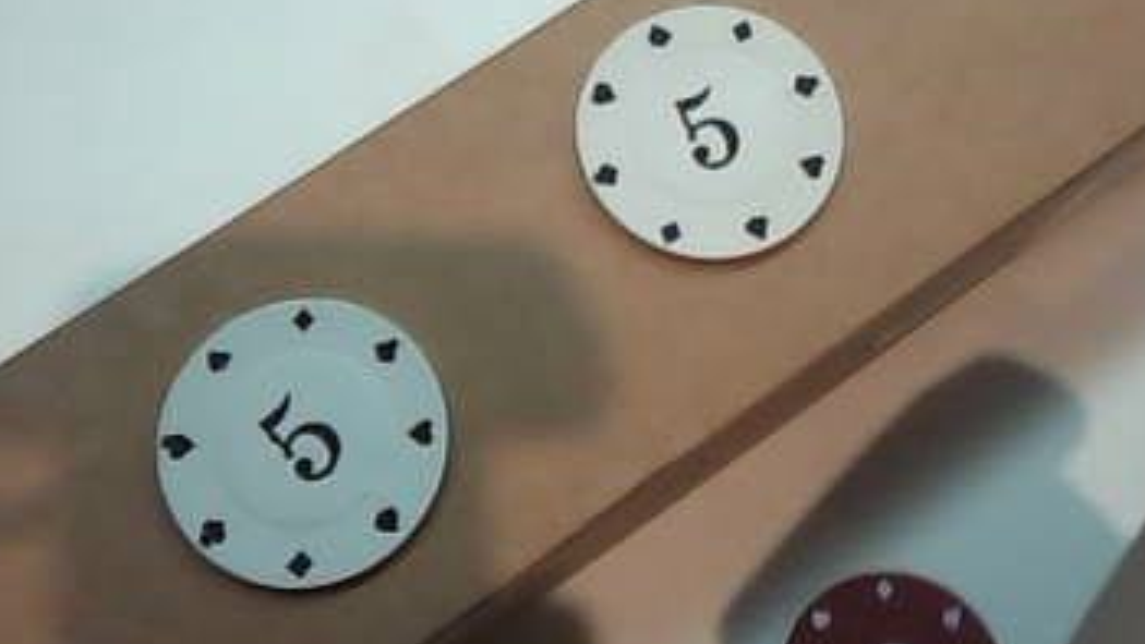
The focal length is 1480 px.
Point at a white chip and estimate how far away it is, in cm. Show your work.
Pixel: (305, 433)
Edges: (165, 489), (441, 397)
Apparent size = sqrt((441 - 165)**2 + (489 - 397)**2) = 291 px
Actual size ~ 3.8 cm
Depth = focal length * actual size / apparent size = 1480 * 3.8 / 291 = 19.3 cm
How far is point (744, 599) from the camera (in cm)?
26.1
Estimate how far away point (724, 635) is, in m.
0.26
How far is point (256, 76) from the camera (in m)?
0.29
